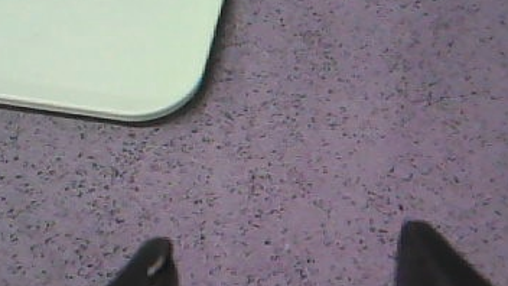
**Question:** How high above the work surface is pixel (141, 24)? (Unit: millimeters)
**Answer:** about 0 millimetres

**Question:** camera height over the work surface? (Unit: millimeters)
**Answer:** about 301 millimetres

